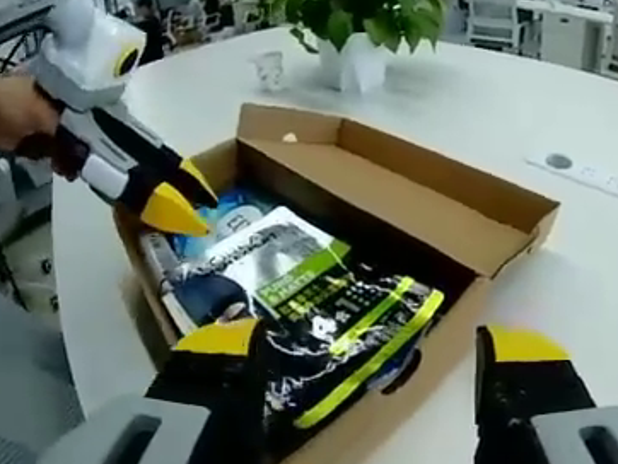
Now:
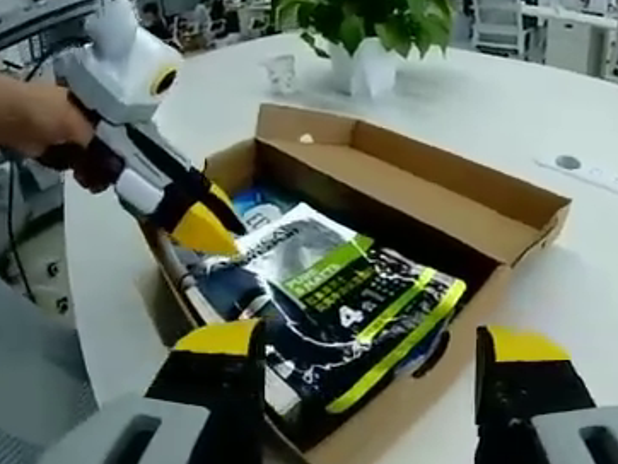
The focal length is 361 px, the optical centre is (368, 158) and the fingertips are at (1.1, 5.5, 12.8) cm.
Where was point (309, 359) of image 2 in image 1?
[281, 370]
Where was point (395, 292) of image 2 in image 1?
[370, 302]
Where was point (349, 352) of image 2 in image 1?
[321, 364]
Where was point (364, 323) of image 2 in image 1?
[338, 334]
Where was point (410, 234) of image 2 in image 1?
[386, 244]
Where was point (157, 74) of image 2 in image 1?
[119, 56]
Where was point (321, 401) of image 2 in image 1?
[291, 415]
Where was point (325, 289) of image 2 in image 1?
[299, 298]
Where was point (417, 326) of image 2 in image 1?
[391, 338]
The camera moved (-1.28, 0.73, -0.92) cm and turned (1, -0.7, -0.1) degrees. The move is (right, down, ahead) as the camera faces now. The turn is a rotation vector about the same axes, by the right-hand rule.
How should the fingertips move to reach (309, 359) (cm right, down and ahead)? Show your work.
In image 1: (281, 370)
Lens distortion: too large to triangulate
Depth by eye: about 17.0 cm
Right of the camera: about -3.2 cm
Down from the camera: about 10.8 cm
Offset = (right, down, depth) - fingertips = (-3.2, 10.8, 17.0) - (1.1, 5.5, 12.8) = (-4.3, 5.3, 4.2) cm
Between the fingers? no
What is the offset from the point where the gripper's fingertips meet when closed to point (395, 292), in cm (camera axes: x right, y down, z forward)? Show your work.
In image 1: (370, 302)
Lens distortion: small
With the camera's turn undone = (370, 302) rotated by (-1, 0.7, 0.1) degrees = (374, 309)
Disparity in x = 374 - 395 = -21 px
Pixels from centre = 374 - 368 = 6 px
Depth = (focal length * move right - pixels from centre * move ahead) / disparity = (361 * (-1.28) - 6 * (-0.92)) / (-21) = (-462.08 - (-5.52)) / (-21) = -456.56 / (-21) = 21.7 cm
Right of the camera: about 1.7 cm
Down from the camera: about 8.5 cm
Offset = (right, down, depth) - fingertips = (1.7, 8.5, 21.7) - (1.1, 5.5, 12.8) = (0.6, 3.0, 8.9) cm
Between the fingers? no
